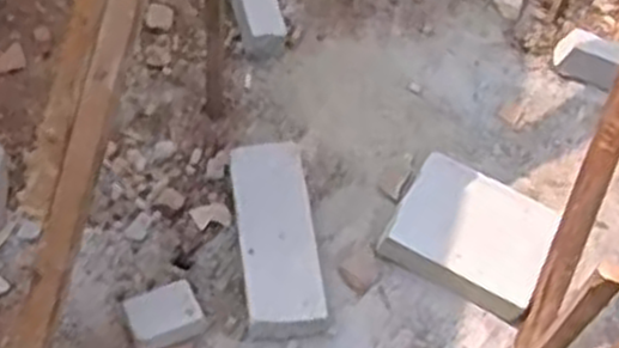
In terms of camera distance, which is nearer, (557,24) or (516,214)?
(516,214)

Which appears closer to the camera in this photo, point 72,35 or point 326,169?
point 72,35

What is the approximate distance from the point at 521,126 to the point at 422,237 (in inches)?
14.58

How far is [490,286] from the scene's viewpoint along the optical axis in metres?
1.542

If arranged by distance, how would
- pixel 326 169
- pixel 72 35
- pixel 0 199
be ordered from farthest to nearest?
pixel 326 169 → pixel 0 199 → pixel 72 35

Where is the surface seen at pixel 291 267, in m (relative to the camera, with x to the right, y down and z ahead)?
(-0.030, 0.152, 1.510)

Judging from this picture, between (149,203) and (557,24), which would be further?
(557,24)

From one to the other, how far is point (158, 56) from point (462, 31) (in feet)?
1.997

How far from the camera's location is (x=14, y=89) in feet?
5.625

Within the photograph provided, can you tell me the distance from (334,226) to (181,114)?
1.181ft

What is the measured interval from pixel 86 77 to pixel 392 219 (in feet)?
2.083

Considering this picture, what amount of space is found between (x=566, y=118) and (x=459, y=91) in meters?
0.213

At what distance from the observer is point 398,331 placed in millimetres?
1553

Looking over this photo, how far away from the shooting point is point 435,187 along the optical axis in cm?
160.6

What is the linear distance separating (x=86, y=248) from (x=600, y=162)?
848 mm

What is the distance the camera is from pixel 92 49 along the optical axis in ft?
3.835

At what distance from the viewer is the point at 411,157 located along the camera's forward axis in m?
1.711

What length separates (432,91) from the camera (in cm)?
178.4

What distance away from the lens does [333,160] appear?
169.9cm

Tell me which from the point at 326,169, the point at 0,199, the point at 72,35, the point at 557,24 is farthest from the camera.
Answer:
the point at 557,24

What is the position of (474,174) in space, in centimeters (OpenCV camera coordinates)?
(28.5, -0.1, 161.4)

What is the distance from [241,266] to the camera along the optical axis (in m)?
1.543

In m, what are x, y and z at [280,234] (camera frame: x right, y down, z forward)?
(-0.048, 0.101, 1.529)
